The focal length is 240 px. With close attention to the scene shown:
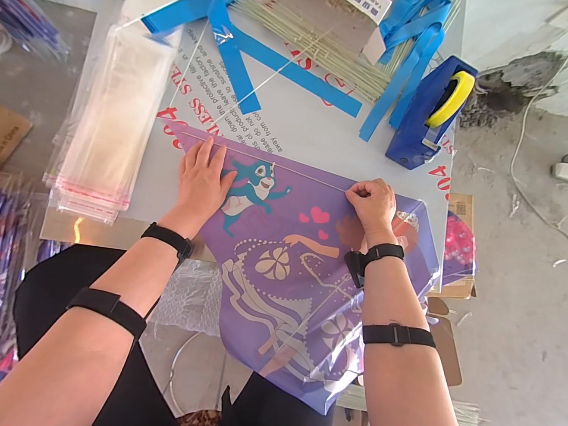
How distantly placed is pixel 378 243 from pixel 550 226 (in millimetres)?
1210

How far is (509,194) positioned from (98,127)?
1.475 meters

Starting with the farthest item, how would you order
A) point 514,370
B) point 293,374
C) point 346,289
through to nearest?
point 514,370, point 346,289, point 293,374

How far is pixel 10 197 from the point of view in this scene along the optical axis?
29.78 inches

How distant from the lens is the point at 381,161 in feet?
1.752

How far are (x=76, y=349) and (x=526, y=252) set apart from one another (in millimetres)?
1512

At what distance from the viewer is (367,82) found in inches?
21.10

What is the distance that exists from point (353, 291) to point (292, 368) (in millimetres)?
176

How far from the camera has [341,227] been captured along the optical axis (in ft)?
1.673

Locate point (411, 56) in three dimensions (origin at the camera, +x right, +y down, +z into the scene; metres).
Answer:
(0.292, -0.358, 0.555)

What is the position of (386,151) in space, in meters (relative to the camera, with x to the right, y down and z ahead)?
(0.225, -0.136, 0.533)

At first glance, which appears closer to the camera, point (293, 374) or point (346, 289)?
point (293, 374)

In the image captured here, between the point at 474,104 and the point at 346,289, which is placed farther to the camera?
the point at 474,104

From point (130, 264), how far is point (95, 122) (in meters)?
0.294

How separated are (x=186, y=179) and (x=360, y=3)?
472 mm

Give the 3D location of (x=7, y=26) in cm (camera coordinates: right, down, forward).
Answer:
(-84.8, -57.3, 74.3)

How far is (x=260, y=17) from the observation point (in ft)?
1.656

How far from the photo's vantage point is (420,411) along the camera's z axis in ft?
0.842

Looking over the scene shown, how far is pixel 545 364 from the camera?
1.016m

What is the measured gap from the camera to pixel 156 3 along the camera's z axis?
46.7cm

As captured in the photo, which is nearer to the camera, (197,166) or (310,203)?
(197,166)

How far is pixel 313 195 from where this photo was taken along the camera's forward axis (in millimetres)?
507

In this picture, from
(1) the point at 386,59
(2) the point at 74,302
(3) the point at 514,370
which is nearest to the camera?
(2) the point at 74,302
